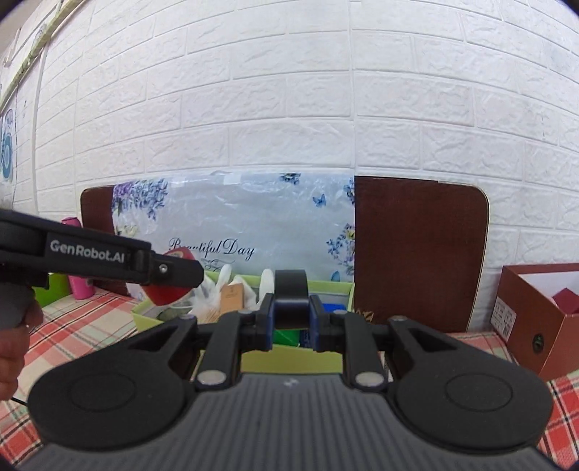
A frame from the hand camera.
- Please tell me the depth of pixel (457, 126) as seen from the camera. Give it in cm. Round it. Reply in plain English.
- Pixel (457, 126) lies at roughly 33 centimetres from the camera.
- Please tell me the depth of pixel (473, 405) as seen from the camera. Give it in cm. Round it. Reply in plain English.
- Pixel (473, 405) lies at roughly 4 centimetres from the camera.
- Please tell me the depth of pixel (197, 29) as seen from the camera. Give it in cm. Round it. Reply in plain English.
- Pixel (197, 29) lies at roughly 38 centimetres from the camera.
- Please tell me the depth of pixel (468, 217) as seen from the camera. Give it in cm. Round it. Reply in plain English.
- Pixel (468, 217) lies at roughly 33 centimetres from the camera.
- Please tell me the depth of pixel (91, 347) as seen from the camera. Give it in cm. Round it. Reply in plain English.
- Pixel (91, 347) lies at roughly 33 centimetres from the camera.
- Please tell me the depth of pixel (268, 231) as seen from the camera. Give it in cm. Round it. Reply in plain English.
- Pixel (268, 231) lies at roughly 41 centimetres from the camera.
